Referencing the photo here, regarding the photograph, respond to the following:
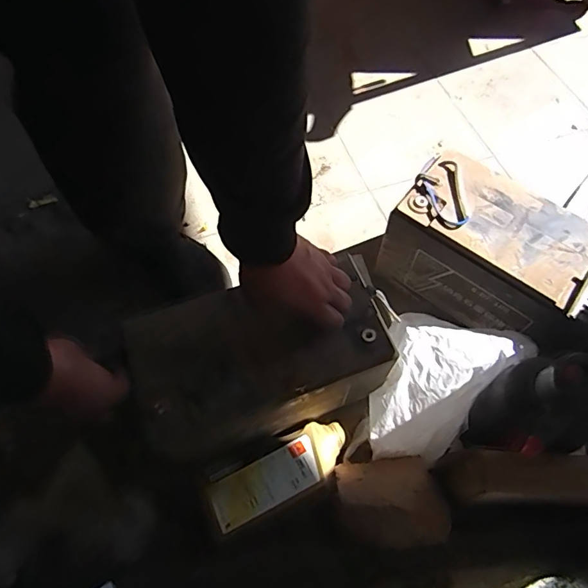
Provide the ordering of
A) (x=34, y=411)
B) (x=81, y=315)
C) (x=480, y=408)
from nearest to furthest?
(x=480, y=408) < (x=34, y=411) < (x=81, y=315)

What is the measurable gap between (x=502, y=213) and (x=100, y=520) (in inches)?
28.73

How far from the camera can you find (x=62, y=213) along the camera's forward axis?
0.971 meters

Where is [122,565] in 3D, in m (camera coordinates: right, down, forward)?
(-0.227, 0.359, 0.645)

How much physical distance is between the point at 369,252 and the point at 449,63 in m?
0.713

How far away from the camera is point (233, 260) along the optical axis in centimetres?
89.8

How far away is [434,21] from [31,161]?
110.9 centimetres

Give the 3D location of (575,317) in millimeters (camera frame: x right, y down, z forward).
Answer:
(377, 30, 604)

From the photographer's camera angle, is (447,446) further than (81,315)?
No

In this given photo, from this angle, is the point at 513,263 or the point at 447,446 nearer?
the point at 513,263

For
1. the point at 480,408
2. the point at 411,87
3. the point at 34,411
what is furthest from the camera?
the point at 411,87

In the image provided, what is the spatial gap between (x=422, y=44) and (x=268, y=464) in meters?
1.190

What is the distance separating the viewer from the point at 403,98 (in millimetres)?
1096

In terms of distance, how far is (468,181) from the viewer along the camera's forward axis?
702 millimetres

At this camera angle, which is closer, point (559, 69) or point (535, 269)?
point (535, 269)

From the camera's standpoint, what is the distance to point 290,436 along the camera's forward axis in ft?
2.277

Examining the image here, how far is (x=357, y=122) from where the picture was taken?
1070 millimetres

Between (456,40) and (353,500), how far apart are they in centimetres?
117.5

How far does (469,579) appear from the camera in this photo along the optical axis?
0.638 metres

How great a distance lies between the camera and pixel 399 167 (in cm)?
98.6

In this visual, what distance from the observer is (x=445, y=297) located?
0.764 meters

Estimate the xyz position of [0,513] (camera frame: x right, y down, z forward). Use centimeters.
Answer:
(-40.8, 30.5, 68.1)

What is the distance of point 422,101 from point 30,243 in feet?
3.043
